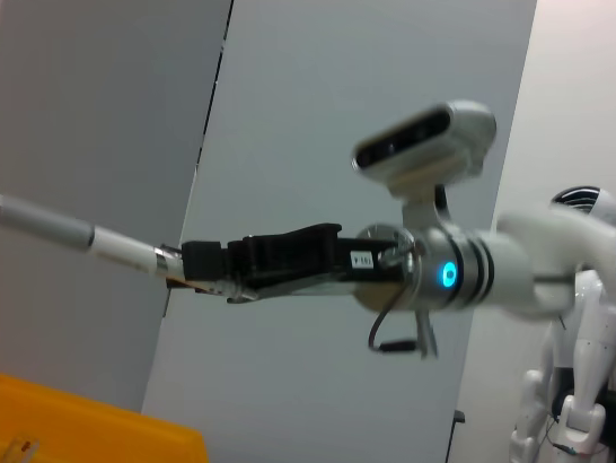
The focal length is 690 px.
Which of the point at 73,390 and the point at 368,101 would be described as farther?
the point at 368,101

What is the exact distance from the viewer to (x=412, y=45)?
0.91m

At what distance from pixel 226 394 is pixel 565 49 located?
2.21 metres

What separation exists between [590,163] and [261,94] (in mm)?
1954

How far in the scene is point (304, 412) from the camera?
88.0cm

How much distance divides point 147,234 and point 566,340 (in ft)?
4.88

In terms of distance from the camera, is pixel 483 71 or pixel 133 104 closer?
pixel 133 104

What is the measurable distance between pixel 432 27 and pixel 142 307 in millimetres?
517

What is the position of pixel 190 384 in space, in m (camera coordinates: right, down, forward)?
(-0.152, 0.198, 0.881)

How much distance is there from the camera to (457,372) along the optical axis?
0.89 metres

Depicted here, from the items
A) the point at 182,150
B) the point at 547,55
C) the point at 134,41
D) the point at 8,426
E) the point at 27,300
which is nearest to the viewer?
the point at 8,426

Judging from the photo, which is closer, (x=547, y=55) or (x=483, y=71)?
(x=483, y=71)

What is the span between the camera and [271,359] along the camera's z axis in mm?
884

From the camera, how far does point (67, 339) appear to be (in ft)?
2.23

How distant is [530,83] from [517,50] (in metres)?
1.82

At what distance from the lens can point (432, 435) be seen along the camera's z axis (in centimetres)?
88.1

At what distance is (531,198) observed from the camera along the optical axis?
256.8cm

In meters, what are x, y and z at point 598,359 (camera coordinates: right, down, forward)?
(0.719, 0.319, 1.743)

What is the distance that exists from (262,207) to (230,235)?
55 millimetres

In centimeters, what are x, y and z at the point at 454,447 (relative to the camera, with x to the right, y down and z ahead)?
(52.9, 78.6, 252.1)

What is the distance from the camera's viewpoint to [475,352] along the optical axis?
254.6 centimetres

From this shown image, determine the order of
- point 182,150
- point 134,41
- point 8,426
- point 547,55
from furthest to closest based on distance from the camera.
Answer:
point 547,55, point 182,150, point 134,41, point 8,426

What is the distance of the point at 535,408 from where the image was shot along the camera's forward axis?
2168mm
